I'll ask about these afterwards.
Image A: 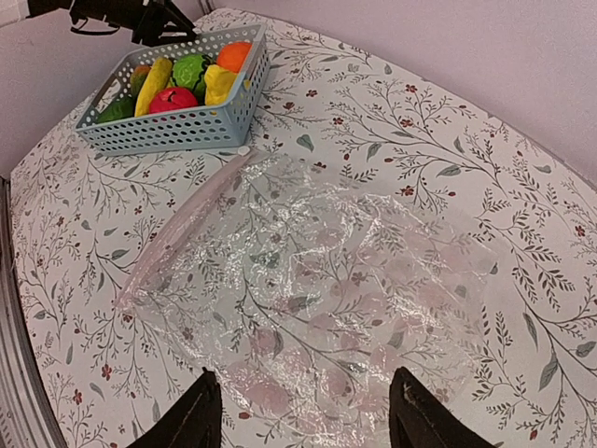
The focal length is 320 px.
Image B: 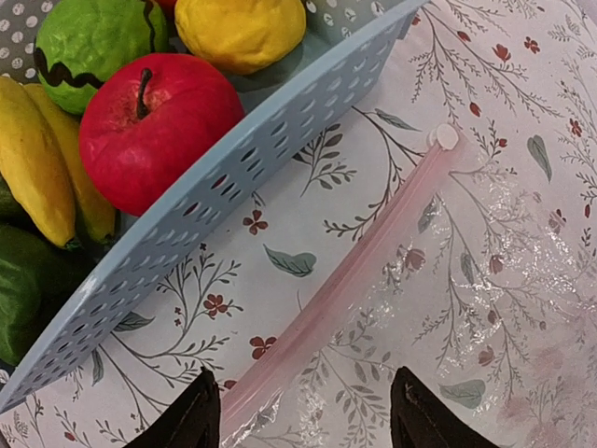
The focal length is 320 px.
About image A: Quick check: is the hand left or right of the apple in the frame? right
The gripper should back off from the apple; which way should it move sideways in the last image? right
